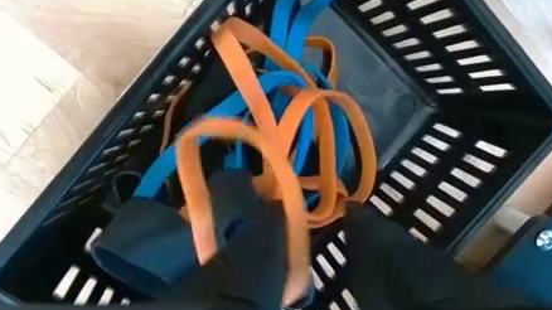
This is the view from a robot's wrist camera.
Question: The point at [88, 166] and the point at [111, 48]: which of them is farther from the lens? Answer in a sentence.
Answer: I'd go with the point at [111, 48].

Question: How far into the scene is the black basket at pixel [471, 114], counting from the camera? Answer in a sentence.
Answer: The depth is 16.1 cm.

Question: Camera distance of the point at [439, 286]? Tell me briefly.
Answer: Around 6.4 cm.

